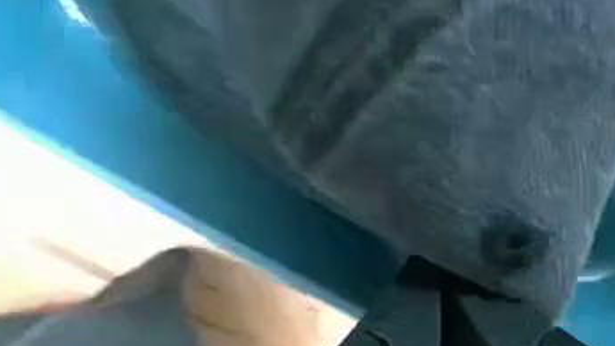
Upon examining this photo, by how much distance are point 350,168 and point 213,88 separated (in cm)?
8.0

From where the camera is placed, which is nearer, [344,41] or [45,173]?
[344,41]

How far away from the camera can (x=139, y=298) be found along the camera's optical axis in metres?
0.177

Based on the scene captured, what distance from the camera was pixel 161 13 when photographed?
17.8cm

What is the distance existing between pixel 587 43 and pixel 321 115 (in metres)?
0.047

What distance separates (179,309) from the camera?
0.567 feet

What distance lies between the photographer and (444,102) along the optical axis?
9.0 centimetres

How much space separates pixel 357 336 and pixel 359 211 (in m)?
0.035

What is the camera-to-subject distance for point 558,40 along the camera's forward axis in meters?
0.086

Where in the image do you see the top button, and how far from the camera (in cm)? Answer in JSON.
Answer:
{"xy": [516, 243], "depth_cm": 8.6}

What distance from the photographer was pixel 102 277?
0.220 metres

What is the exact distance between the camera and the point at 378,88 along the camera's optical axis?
0.096m

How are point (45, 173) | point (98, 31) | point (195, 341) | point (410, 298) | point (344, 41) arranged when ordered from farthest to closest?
point (45, 173), point (98, 31), point (195, 341), point (344, 41), point (410, 298)

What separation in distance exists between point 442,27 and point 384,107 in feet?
0.053

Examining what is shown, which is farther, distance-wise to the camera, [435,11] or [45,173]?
[45,173]

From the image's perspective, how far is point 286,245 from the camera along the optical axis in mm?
128

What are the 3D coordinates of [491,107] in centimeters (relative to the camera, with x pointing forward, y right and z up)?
(8.9, 2.9, 1.0)

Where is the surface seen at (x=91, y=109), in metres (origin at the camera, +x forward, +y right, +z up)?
(0.155, -0.054, 0.016)
